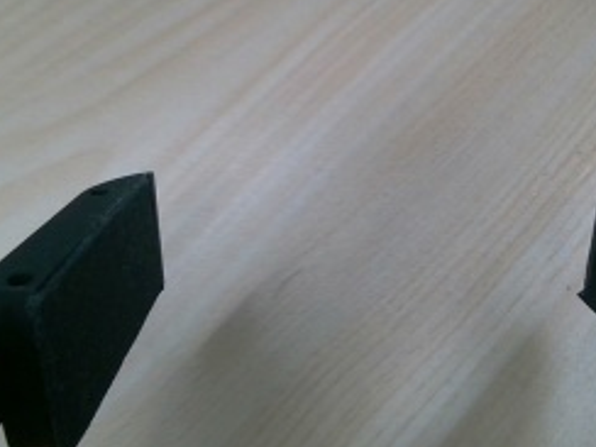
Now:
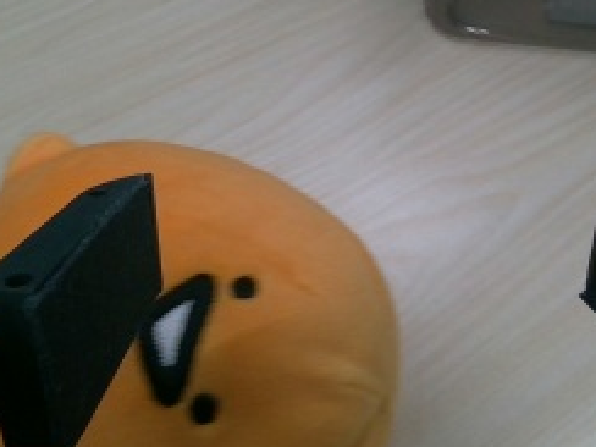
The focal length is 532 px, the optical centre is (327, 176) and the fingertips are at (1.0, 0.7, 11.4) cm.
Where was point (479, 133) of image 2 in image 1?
[65, 47]
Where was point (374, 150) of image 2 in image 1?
out of view
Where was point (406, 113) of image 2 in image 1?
out of view
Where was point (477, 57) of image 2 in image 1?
out of view
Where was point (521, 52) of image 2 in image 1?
out of view
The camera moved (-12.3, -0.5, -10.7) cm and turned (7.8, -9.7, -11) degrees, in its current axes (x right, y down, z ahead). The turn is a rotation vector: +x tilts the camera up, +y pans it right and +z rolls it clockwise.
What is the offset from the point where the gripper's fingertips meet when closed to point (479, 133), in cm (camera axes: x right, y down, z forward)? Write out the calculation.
In image 1: (65, 47)
Lens distortion: small
Corrected for the turn = (65, 47) rotated by (-7.8, 9.7, 11) degrees = (194, 92)
Parallax in x = 194 - 479 = -285 px
Pixels from centre = 194 - 327 = -133 px
Depth = (focal length × move right - pixels from centre × move ahead) / parallax = (532 × (-12.3) - (-133) × (-10.7)) / (-285) = (-6543.6 - 1423.1) / (-285) = -7966.7 / (-285) = 28.0 cm
Right of the camera = (x - centre x) × depth / focal length = (479 - 327) × 28.0 / 532 = 8.0 cm
Down from the camera = (y - centre y) × depth / focal length = (133 - 176) × 28.0 / 532 = -2.3 cm
From the fingertips = (right, down, depth) - fingertips = (8.0, -2.3, 28.0) - (1.0, 0.7, 11.4) = (7.0, -3.0, 16.6) cm
Would closing now pinch that exact spot? no
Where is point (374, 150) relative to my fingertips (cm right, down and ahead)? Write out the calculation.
In image 1: out of view, so can't triangulate
Depth ≈ 27.5 cm
Right of the camera = (x - centre x) × depth / focal length = (374 - 327) × 27.5 / 532 = 2.4 cm
Down from the camera = (y - centre y) × depth / focal length = (150 - 176) × 27.5 / 532 = -1.3 cm
From the fingertips = (right, down, depth) - fingertips = (2.4, -1.3, 27.5) - (1.0, 0.7, 11.4) = (1.4, -2.0, 16.1) cm
Would closing now pinch that exact spot? no
